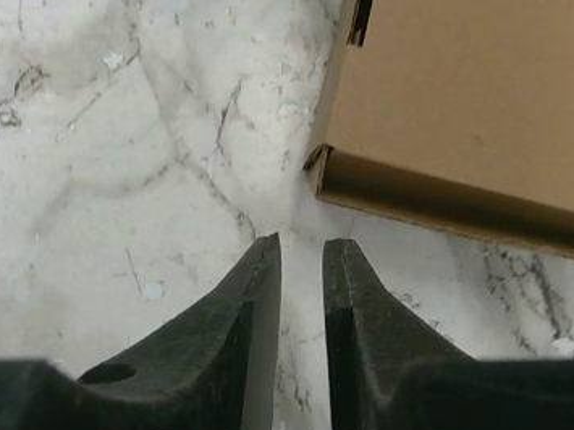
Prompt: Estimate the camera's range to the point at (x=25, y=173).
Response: 0.223 meters.

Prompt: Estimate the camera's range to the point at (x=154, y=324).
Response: 0.222 meters.

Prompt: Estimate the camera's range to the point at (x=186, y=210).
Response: 0.226 meters.

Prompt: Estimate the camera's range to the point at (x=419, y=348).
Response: 0.083 meters.

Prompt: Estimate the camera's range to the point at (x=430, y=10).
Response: 0.183 meters.

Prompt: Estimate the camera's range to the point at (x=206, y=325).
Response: 0.094 meters.

